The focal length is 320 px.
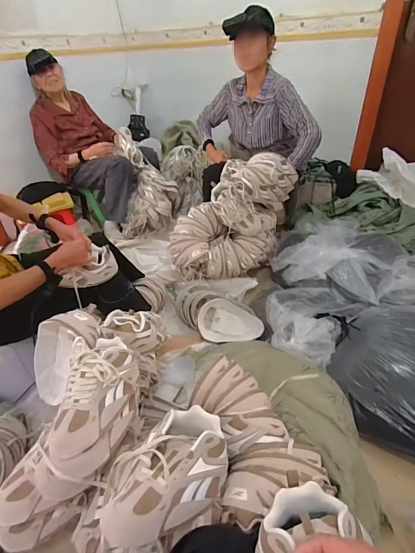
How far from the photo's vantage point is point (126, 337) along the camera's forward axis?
2.374 ft

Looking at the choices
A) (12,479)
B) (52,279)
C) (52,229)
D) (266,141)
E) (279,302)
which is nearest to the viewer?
(12,479)

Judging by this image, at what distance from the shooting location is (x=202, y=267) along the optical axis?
128.3 cm

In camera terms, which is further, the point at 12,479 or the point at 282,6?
the point at 282,6

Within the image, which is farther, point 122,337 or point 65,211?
point 65,211

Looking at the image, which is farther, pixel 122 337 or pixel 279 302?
pixel 279 302

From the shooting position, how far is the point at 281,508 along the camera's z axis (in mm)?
427

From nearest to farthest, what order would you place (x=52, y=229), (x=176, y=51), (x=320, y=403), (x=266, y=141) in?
(x=320, y=403)
(x=52, y=229)
(x=266, y=141)
(x=176, y=51)

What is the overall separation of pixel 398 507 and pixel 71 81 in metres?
2.50

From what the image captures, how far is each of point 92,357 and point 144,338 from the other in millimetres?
147

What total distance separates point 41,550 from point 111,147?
1593 millimetres

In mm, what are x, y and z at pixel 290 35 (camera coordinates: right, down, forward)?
(418, -1212, 1622)

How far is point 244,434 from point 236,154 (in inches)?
51.35

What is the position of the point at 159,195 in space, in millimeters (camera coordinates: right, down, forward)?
(-255, -429, 1681)

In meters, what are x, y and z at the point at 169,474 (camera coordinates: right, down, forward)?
(-0.061, 0.315, 0.502)

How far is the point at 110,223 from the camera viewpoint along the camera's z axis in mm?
1746

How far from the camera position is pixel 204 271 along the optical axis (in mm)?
1284

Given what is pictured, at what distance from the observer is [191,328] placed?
1.21 meters

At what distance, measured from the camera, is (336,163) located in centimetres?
171.1

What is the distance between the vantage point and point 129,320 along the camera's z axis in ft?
2.52

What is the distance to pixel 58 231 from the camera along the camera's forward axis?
991mm

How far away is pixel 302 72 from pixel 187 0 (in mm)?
768

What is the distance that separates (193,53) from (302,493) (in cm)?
222.3
